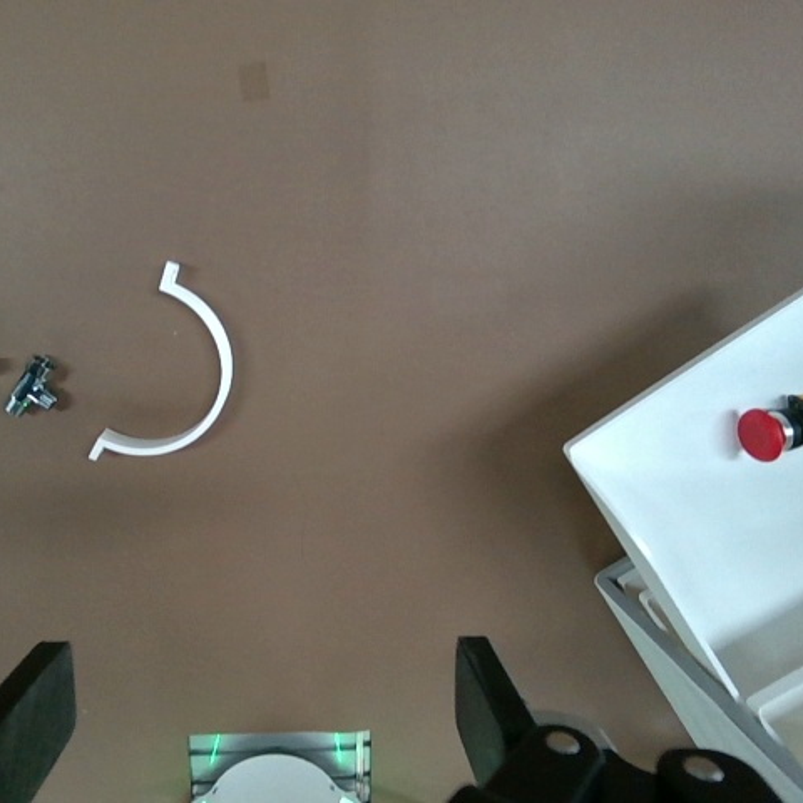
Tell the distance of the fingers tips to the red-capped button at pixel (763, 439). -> 17.2 inches.
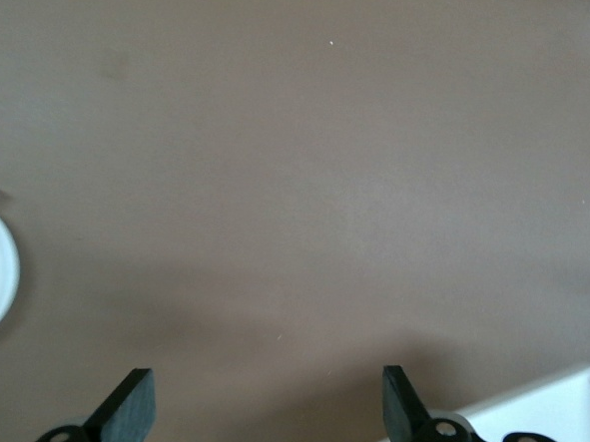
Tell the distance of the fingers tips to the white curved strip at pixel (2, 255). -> 12.9 inches.
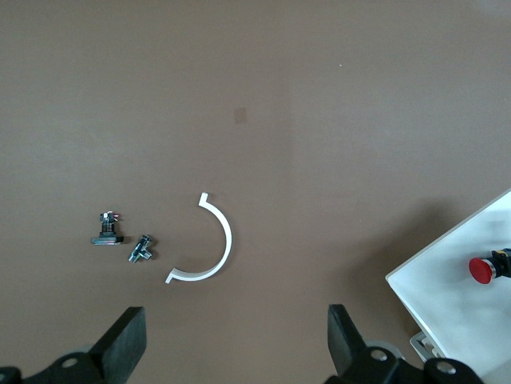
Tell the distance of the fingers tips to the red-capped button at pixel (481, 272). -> 17.7 inches.
